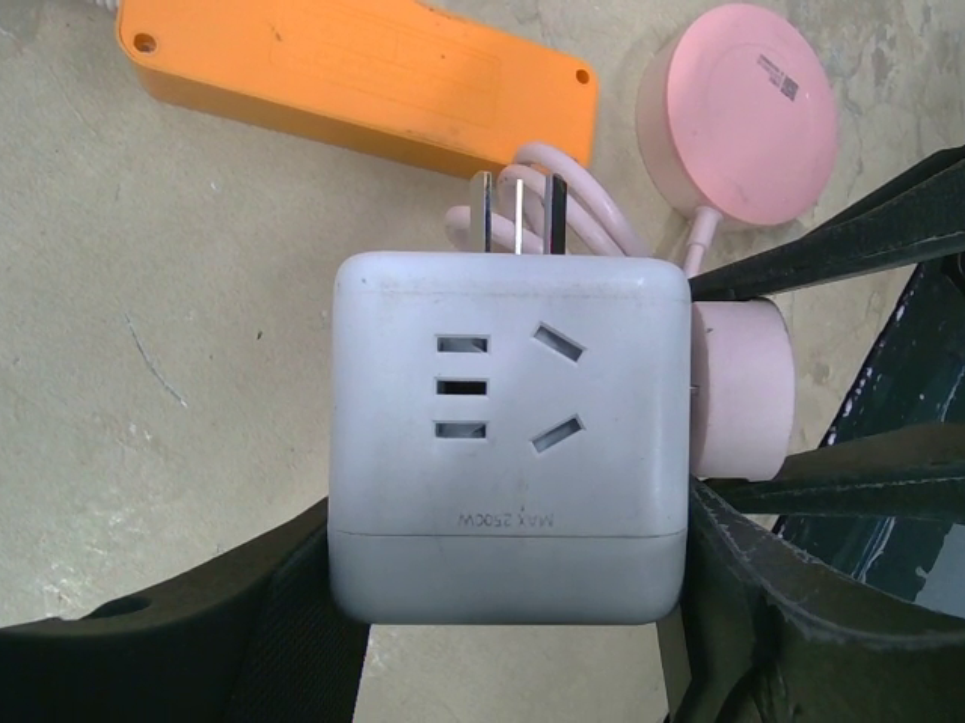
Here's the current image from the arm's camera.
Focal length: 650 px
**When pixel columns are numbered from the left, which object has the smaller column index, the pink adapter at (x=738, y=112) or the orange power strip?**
the orange power strip

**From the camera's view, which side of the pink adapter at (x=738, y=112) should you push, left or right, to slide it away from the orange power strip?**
left

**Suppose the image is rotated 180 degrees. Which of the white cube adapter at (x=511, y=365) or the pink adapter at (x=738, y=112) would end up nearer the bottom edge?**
the pink adapter

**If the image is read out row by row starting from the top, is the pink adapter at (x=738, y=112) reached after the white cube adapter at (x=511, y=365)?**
no

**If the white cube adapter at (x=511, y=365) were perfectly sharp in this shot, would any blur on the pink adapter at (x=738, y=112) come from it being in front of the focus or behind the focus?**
behind the focus

